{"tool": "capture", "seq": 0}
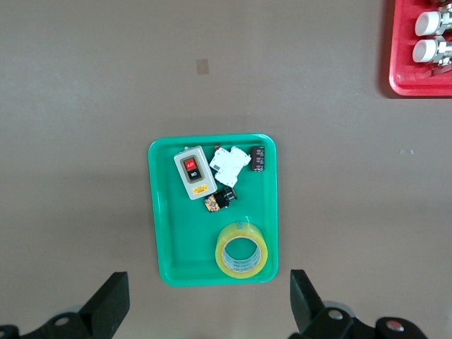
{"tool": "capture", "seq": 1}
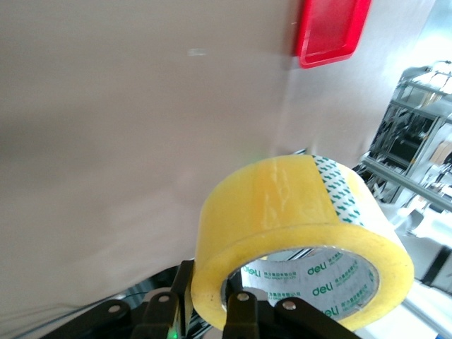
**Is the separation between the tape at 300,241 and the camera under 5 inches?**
yes

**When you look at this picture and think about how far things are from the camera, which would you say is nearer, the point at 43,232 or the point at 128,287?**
point at 43,232

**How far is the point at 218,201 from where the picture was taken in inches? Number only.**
5.4

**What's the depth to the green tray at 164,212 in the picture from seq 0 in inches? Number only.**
23.4

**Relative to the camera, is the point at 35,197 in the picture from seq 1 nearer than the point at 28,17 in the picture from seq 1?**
no

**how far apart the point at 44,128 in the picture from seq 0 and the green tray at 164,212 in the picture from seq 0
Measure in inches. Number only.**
12.1

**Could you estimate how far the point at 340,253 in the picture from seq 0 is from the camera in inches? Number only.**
24.8

